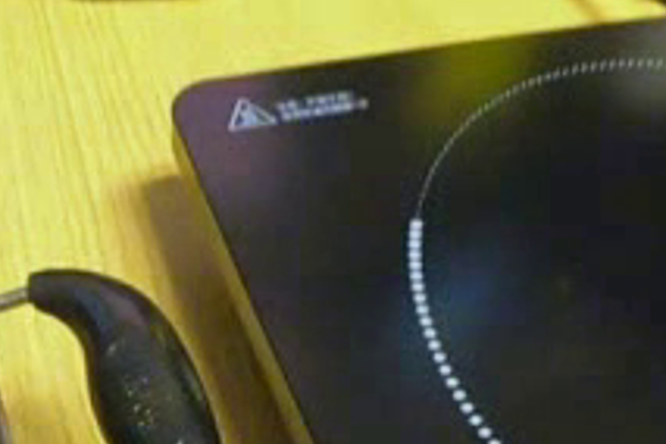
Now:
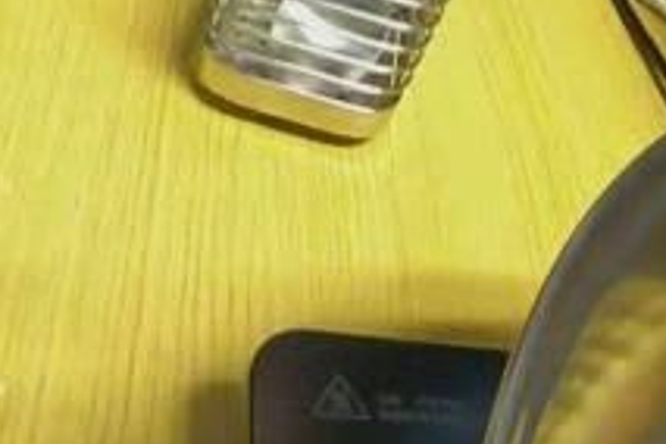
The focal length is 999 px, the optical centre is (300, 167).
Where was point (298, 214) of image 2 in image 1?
[182, 49]
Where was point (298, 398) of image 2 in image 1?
[216, 126]
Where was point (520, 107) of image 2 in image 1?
out of view
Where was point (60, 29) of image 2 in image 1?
out of view
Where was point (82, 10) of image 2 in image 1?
out of view
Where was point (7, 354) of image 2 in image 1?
out of view
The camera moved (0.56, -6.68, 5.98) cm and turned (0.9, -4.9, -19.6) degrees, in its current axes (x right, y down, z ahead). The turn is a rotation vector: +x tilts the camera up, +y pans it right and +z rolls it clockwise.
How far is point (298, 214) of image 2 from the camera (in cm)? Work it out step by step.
Match in image 1: (182, 49)
Lens distortion: too large to triangulate
Depth ≈ 32.2 cm
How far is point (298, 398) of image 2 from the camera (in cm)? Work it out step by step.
Match in image 1: (216, 126)
Lens distortion: too large to triangulate
Depth ≈ 21.3 cm
